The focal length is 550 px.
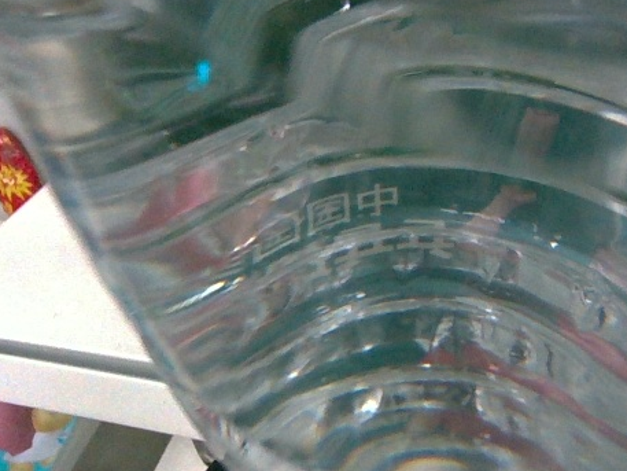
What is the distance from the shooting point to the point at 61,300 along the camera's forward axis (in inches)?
12.09

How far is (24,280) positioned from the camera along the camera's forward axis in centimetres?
32.6

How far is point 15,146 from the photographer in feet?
2.346

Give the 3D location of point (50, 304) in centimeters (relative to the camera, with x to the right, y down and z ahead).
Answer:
(-13.8, 3.6, 30.6)

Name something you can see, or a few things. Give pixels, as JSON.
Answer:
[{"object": "water bottle", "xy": [390, 262]}]

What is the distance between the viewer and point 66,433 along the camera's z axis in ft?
1.659

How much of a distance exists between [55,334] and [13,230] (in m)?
0.113

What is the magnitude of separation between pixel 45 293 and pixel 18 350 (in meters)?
0.035

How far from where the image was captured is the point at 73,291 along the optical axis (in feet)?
1.016

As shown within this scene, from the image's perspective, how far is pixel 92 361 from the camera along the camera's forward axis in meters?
0.273

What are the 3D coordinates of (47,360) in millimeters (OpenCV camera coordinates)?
(-128, 61, 281)

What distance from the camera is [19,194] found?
752mm

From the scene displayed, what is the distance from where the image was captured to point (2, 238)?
0.363 m
